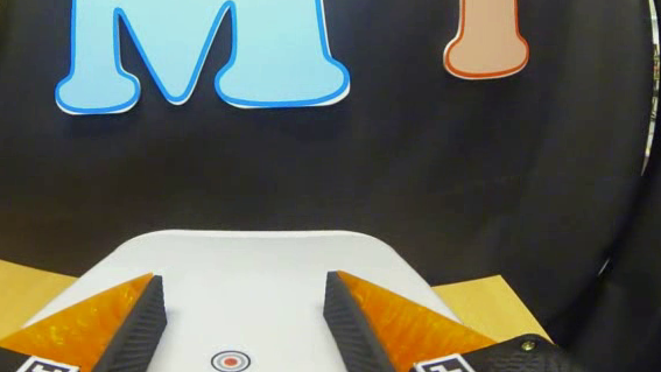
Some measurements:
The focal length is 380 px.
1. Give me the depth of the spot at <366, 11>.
37.3 centimeters
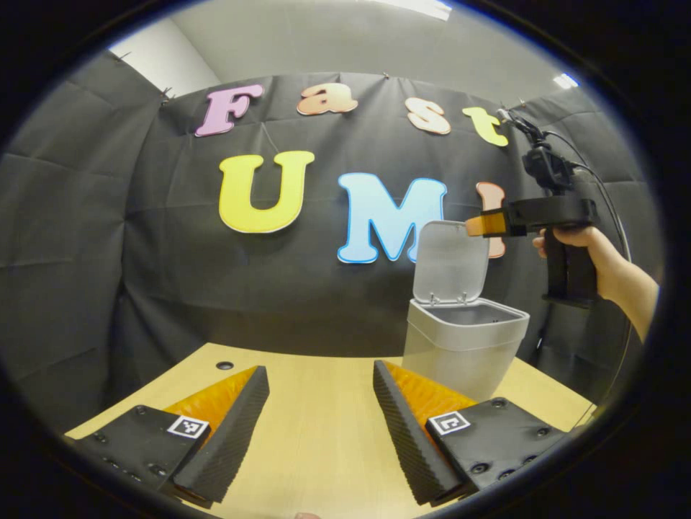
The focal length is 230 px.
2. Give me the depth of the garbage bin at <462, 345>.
32.0 centimeters
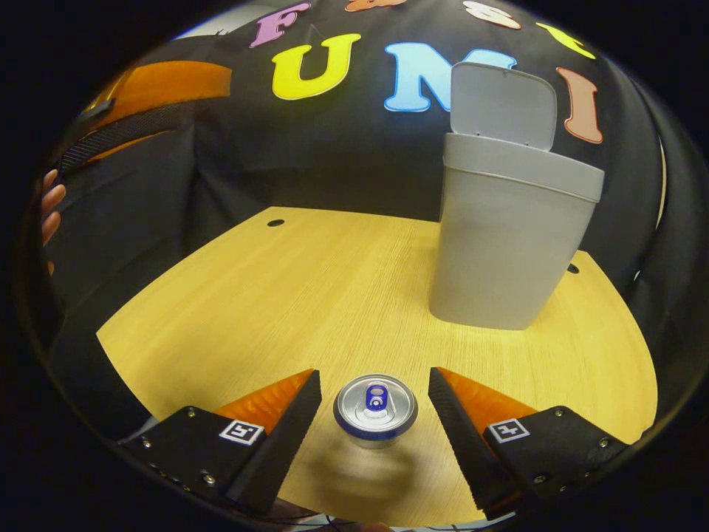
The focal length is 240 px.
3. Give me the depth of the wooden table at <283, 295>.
37.6 centimeters
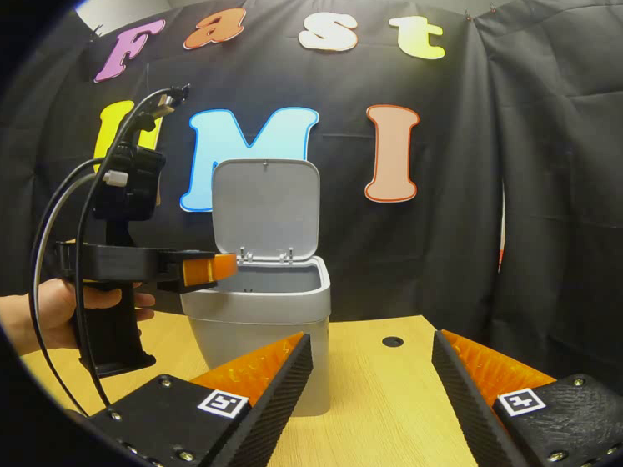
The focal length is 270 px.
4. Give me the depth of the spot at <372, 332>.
63.2 centimeters
